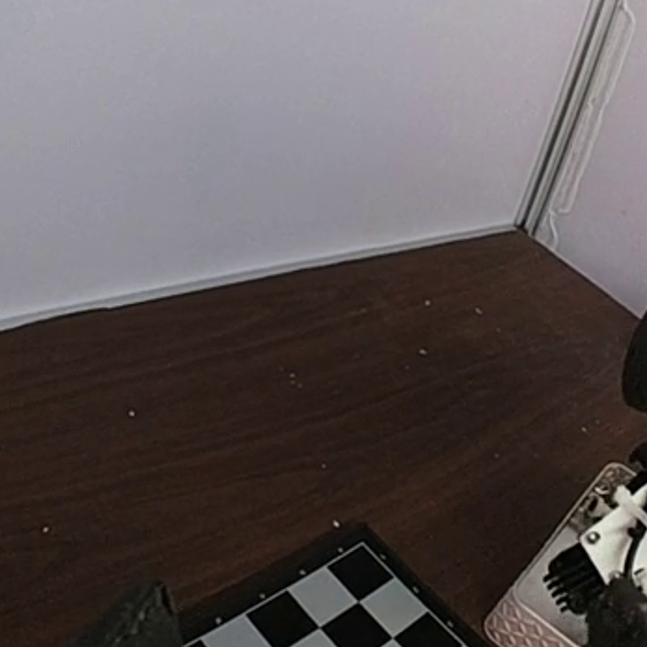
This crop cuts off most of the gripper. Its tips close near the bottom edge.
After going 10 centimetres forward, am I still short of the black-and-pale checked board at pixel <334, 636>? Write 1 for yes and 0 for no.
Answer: 1
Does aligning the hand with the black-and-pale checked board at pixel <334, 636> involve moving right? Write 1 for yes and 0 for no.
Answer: 0
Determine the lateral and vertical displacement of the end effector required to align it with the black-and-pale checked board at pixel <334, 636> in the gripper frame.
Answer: 2.9 centimetres left, 23.3 centimetres down
